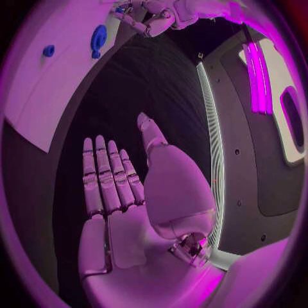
Along the camera's viewing axis, the spot at pixel column 209, row 84 is 154 cm out.
The range from the camera to the spot at pixel column 179, row 140 is 101 cm.
Between the spot at pixel column 200, row 142 and the spot at pixel column 189, row 65, the greater distance from the camera belongs to the spot at pixel column 189, row 65.
By my estimate, the spot at pixel column 201, row 118 is 140 cm from the camera.
The spot at pixel column 216, row 85 sits 138 cm from the camera.
